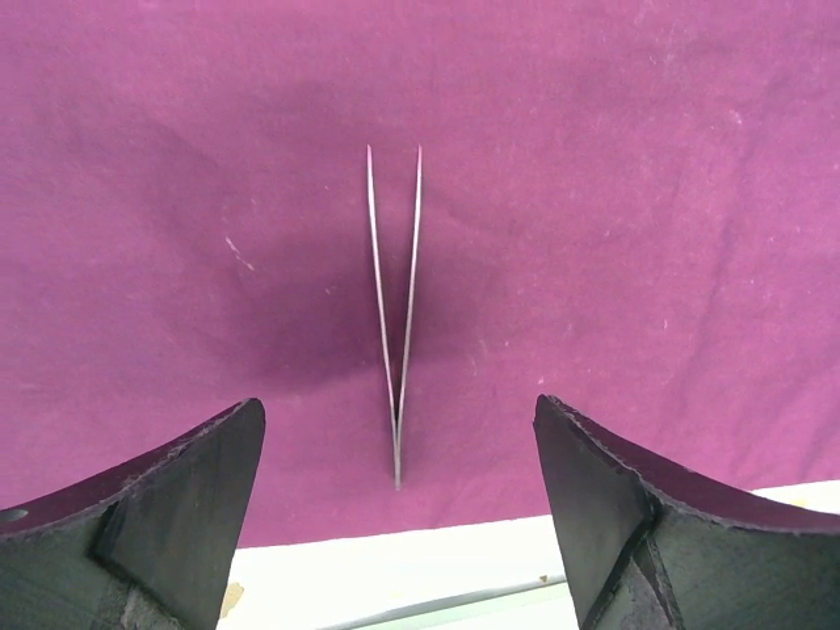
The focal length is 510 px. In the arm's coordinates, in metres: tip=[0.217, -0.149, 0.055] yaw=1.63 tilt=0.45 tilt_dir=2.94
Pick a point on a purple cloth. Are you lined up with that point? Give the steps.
Purple cloth: at (631, 250)
Going straight down, the gripper lands at: (390, 341)
Offset right in the picture: about 0.089 m
Offset up in the picture: about 0.032 m
Picture right, in the arm's axes = (cos(yaw), sin(yaw)) = (cos(1.63), sin(1.63)) = (-0.059, 0.998)
Picture up, in the arm's axes = (-sin(yaw), cos(yaw)) = (-0.998, -0.059)
Move = offset right * picture right + offset up * picture up = 0.089 * (-0.059, 0.998) + 0.032 * (-0.998, -0.059) = (-0.037, 0.087) m
Target = tip + move = (0.217, -0.149) + (-0.037, 0.087) = (0.180, -0.062) m
Distance to move = sqrt((-0.037)^2 + 0.087^2) = 0.095 m
Lined up (within 0.02 m)? 0.095 >= 0.02, so no
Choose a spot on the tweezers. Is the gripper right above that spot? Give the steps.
Tweezers: at (395, 387)
Going straight down, the gripper lands at: (390, 341)
Offset right in the picture: about 0.002 m
Offset up in the picture: about -0.020 m
Picture right, in the arm's axes = (cos(yaw), sin(yaw)) = (cos(1.63), sin(1.63)) = (-0.059, 0.998)
Picture up, in the arm's axes = (-sin(yaw), cos(yaw)) = (-0.998, -0.059)
Move = offset right * picture right + offset up * picture up = 0.002 * (-0.059, 0.998) + (-0.020) * (-0.998, -0.059) = (0.020, 0.003) m
Target = tip + move = (0.217, -0.149) + (0.020, 0.003) = (0.237, -0.146) m
Distance to move = sqrt(0.020^2 + 0.003^2) = 0.02022 m
Lined up (within 0.02 m)? 0.02022 >= 0.02, so no
